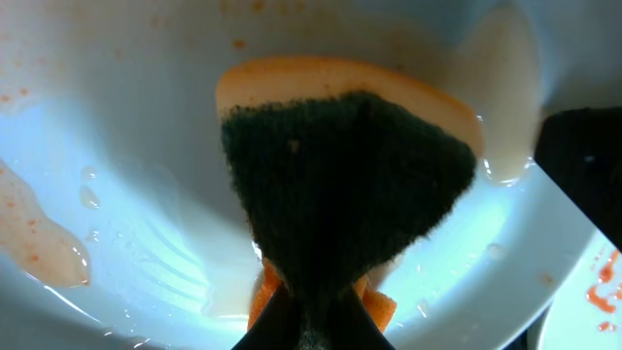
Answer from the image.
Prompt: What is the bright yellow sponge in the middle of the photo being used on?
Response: The sponge is dark green and orange; it is on a plate.

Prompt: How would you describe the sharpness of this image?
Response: Somewhat soft and blurry.

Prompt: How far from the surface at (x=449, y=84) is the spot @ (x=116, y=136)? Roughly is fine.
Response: Roughly 0.09 metres in a straight line.

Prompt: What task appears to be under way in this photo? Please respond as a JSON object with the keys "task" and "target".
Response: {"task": "wiping or scrubbing", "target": "soiled plate"}

